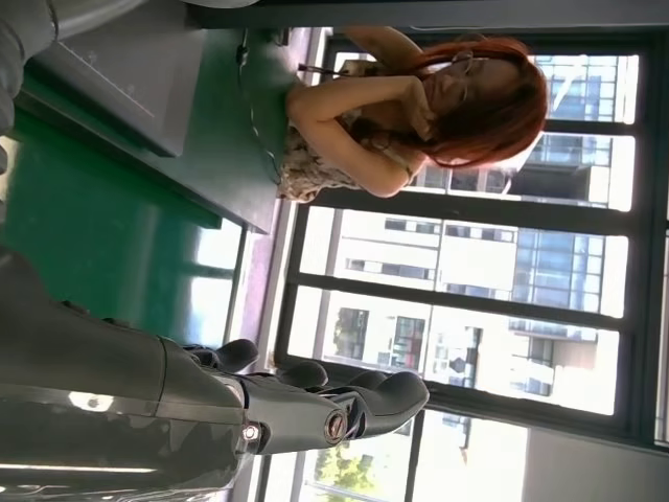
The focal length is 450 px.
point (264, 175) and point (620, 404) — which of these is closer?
point (264, 175)

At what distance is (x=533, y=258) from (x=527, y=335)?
1.162 ft

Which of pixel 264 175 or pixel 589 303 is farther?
pixel 589 303

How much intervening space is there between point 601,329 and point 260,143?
1.947m

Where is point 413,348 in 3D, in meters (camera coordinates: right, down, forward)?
(0.389, 0.486, 2.258)

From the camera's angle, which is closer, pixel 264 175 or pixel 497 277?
pixel 264 175

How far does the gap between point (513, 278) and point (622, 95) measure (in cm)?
93.7

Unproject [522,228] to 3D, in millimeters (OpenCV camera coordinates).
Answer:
(879, -105, 2171)

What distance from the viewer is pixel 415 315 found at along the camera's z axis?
2272 millimetres

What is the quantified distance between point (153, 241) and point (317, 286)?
1916 millimetres

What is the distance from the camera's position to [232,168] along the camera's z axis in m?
0.590

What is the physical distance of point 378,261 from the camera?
92.76 inches

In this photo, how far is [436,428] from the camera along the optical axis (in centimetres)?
219.6

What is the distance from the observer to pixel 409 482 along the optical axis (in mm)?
2198

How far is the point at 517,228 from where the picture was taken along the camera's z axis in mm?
2174

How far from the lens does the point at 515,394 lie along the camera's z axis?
211.3cm

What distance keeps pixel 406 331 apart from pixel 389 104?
5.543ft

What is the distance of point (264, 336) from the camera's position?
235.0cm

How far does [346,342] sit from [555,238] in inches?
43.80

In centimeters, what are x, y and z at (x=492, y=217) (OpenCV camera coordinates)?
(75.2, -16.2, 219.7)

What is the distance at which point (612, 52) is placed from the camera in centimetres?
211.2
